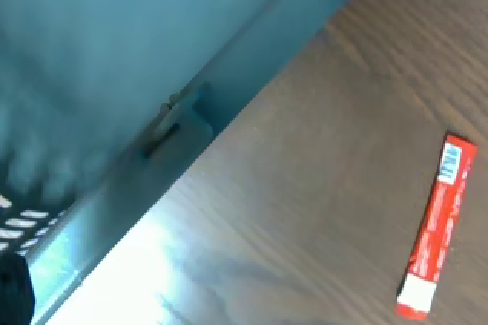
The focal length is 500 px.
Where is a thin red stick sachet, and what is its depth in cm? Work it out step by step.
Position in the image: (438, 224)
Edge pixels: (409, 318), (463, 139)
Size in pixels = sqrt((463 - 409)**2 + (318 - 139)**2) = 187 px
Real size ~ 16.1 cm
Depth = focal length * real size / size in pixels = 500 * 16.1 / 187 = 43.0 cm
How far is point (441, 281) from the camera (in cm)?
42.7
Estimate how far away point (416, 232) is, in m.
0.428
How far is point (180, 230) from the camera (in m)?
0.410
